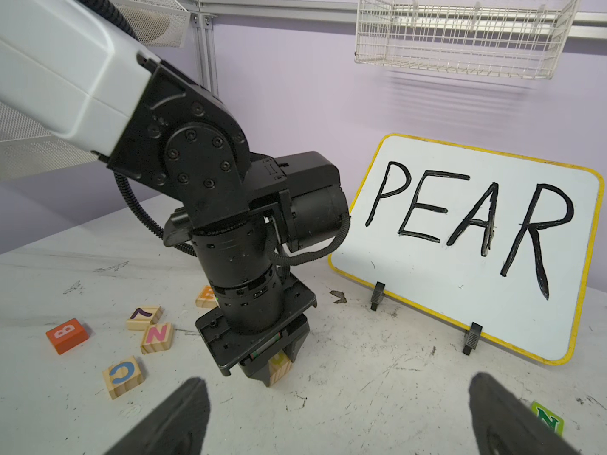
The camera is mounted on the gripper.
Could you tell me how far apart the surface at (54, 109) and the surface at (299, 113) really are?
A) 612 mm
B) 382 mm
A
Who is nearer to the camera, the surface at (202, 26) or the surface at (577, 349)?
A) the surface at (202, 26)
B) the surface at (577, 349)
B
Does the surface at (54, 109) fall at a range of less than 90 mm from the camera?
A) Yes
B) No
B
How far is the surface at (232, 287) from where the picture was taken?
A) 154 mm
B) 232 mm
B
Tell me the distance from the camera to the surface at (213, 136).
A) 165 mm
B) 362 mm
A
